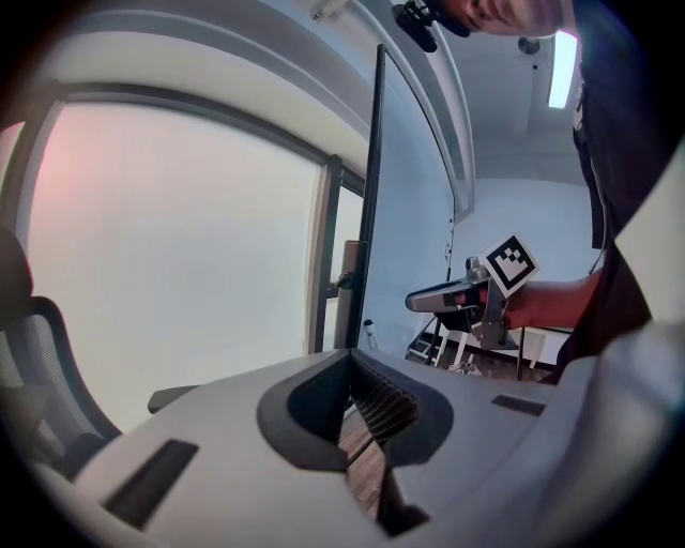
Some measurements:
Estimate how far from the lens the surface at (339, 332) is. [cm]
It's roughly 24.1 cm from the lens.
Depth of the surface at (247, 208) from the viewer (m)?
Approximately 0.688 m.
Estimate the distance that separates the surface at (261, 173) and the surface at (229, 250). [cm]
That's roughly 42.1 cm.
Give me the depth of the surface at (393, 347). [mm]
The depth is 391 mm.
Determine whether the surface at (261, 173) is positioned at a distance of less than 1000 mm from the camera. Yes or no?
yes
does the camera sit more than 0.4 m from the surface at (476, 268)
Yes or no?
no
